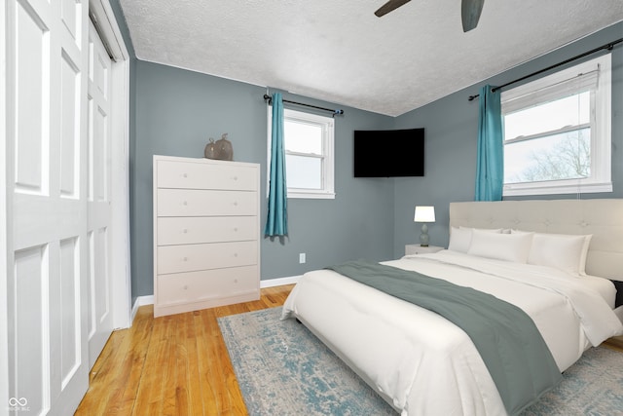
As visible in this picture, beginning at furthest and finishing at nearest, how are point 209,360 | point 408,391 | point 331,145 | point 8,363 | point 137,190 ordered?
1. point 331,145
2. point 137,190
3. point 209,360
4. point 408,391
5. point 8,363

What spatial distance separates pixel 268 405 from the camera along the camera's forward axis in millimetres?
1312

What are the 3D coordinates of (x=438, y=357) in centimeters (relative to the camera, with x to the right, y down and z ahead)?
(51, 59, 101)

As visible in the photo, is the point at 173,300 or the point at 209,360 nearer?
the point at 209,360

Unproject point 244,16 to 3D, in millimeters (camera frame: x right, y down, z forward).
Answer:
(-548, -1576, 2090)

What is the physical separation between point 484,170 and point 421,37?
1.65 m

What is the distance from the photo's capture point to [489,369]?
105 centimetres

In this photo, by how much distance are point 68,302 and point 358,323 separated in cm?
143

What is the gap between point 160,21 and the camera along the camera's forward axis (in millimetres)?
2168

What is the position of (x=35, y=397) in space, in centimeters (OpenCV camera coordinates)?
(-100, 69, 92)

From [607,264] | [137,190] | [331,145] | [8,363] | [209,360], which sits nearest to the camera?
[8,363]

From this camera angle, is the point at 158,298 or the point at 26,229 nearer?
the point at 26,229

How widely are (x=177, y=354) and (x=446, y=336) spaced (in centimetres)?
174

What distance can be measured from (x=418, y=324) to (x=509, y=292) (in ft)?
2.68

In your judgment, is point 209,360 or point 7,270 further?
point 209,360

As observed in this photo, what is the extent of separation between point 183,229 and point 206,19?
1.86 m

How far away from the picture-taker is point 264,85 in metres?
3.27

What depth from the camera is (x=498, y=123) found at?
2.93 meters

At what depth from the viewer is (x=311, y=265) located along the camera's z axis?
3.65 meters

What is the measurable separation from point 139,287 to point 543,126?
15.1 feet

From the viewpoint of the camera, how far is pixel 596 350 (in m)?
1.83

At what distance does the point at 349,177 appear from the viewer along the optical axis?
3.98 m

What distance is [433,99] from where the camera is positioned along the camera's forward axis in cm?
369
